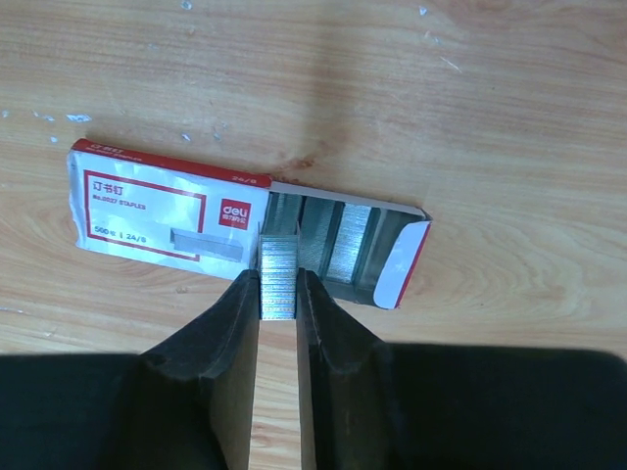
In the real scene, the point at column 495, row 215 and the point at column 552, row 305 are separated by 4.8 cm, point to point.
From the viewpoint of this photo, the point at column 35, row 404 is 3.0 cm away.
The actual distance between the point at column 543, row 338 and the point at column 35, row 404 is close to 18.8 cm.
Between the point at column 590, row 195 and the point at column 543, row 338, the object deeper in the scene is the point at column 543, row 338.
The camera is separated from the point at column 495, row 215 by 15.2 cm.
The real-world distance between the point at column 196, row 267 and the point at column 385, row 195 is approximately 7.3 cm.
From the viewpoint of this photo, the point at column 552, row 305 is 17.0 cm away.
